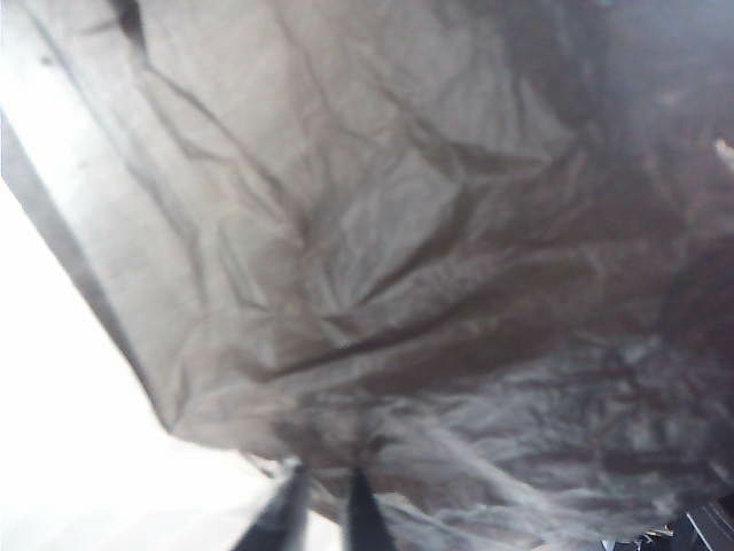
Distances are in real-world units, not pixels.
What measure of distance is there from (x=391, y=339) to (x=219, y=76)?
46 mm

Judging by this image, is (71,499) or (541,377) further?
(71,499)

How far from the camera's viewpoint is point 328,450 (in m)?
0.090

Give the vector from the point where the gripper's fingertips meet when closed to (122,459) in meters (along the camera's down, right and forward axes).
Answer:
(0.004, -0.049, 0.025)

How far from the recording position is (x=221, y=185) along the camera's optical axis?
3.21 inches

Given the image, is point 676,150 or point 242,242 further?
point 242,242

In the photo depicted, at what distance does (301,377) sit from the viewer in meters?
0.084

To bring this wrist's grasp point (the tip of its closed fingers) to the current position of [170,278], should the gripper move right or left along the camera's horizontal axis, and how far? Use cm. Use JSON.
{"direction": "left", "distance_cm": 2.5}

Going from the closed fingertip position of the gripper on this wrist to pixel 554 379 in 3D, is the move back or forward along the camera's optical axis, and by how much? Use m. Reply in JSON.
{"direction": "back", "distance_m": 0.018}

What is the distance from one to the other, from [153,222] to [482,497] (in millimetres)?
75

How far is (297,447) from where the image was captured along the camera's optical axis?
0.090 m

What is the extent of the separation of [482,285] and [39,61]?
6.3cm

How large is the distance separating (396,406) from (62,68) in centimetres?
6.5

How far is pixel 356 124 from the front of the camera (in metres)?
0.077

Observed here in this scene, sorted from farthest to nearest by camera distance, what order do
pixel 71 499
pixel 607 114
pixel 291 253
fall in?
pixel 71 499
pixel 291 253
pixel 607 114

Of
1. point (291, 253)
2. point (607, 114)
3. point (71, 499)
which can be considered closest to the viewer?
point (607, 114)

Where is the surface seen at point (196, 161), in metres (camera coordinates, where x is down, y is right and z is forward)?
(-0.018, -0.027, 0.080)

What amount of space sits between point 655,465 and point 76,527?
0.439ft

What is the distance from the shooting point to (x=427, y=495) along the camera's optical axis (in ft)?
0.317

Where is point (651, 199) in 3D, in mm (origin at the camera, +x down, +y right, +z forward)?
(-10, 35, 66)

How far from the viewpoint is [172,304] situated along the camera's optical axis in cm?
8.9

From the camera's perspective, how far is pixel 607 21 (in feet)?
0.199

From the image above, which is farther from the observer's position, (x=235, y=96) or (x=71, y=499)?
(x=71, y=499)

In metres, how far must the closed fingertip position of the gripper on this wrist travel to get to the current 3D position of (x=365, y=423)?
0.019

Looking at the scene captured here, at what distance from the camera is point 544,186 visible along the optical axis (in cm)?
6.8

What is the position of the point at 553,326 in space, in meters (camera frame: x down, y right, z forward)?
(0.007, 0.024, 0.072)

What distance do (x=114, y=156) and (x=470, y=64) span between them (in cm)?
5.1
